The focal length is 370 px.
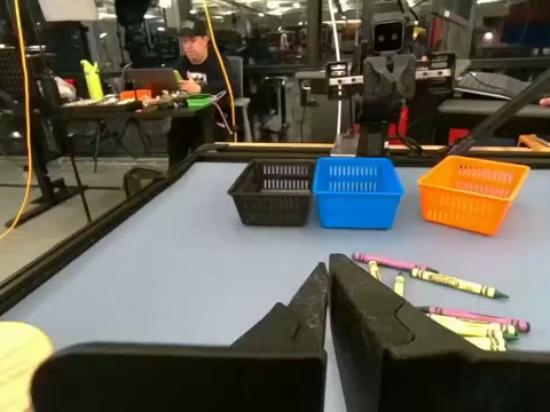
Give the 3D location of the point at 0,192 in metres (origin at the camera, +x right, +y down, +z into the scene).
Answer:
(-2.197, -0.105, 2.998)

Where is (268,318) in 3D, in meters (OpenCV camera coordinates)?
(-0.001, 0.021, 0.068)

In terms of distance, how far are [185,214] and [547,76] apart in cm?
63.2

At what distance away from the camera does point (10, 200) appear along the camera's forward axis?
2.834 metres

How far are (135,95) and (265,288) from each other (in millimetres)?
2118

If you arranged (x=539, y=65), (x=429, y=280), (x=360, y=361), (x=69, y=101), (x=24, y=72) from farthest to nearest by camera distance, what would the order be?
(x=539, y=65), (x=69, y=101), (x=24, y=72), (x=429, y=280), (x=360, y=361)

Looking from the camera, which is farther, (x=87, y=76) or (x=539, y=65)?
(x=539, y=65)

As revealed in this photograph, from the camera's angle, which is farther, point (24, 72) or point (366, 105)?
point (24, 72)

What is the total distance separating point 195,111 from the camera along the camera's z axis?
2060 millimetres

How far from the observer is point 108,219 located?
0.518 meters

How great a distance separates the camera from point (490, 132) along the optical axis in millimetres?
655

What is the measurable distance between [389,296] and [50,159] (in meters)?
3.264

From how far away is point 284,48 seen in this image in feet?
11.758

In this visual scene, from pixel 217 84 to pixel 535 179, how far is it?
7.164 ft

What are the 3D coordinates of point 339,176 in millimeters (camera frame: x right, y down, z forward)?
(101, -45, 576)

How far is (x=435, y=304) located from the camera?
34.2 cm

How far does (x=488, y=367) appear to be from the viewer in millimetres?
33

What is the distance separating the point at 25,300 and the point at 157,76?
85.47 inches

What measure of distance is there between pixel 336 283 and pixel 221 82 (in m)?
2.574

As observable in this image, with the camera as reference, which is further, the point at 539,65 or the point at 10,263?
the point at 539,65

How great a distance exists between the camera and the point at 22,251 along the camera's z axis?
2.124m

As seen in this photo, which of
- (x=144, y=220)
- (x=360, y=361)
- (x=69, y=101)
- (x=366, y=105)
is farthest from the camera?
(x=69, y=101)

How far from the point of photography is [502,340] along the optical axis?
290 millimetres
